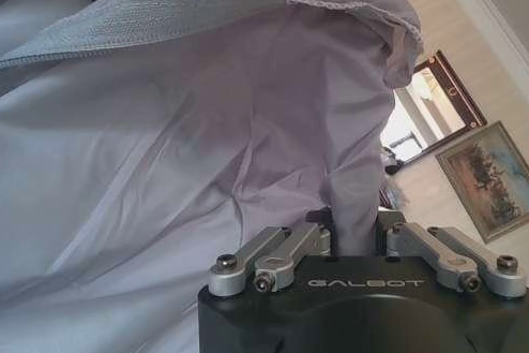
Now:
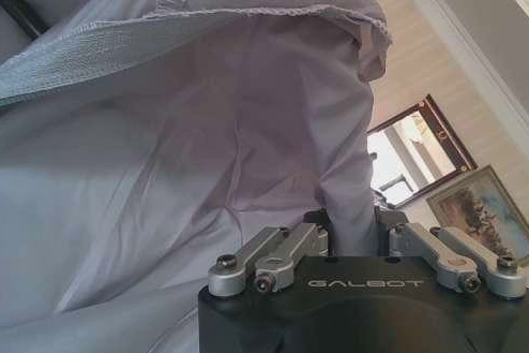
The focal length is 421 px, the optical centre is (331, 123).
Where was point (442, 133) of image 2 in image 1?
[452, 90]
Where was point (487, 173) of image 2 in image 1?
[497, 129]
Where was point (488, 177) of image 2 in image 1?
[498, 133]
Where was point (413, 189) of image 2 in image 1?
[422, 146]
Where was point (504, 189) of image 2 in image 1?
[514, 145]
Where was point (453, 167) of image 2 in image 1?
[463, 124]
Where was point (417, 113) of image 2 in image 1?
[427, 69]
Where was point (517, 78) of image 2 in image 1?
out of view
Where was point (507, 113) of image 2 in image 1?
[518, 68]
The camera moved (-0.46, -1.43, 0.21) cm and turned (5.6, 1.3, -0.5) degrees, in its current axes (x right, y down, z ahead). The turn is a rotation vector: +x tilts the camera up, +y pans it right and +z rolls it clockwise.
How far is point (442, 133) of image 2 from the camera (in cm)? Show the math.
Same point in image 1: (452, 90)
Lens distortion: small
Corrected for the turn = (452, 90) rotated by (-5.6, -1.3, 0.5) degrees = (442, 132)
Parallax in y = 132 - 133 = -1 px, too small to triangulate
Estimated depth: about 361.7 cm
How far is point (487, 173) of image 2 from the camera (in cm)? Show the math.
Same point in image 1: (497, 129)
Lens distortion: small
Corrected for the turn = (497, 129) rotated by (-5.6, -1.3, 0.5) degrees = (487, 172)
Parallax in y = 172 - 173 = -1 px, too small to triangulate
Estimated depth: about 352.3 cm
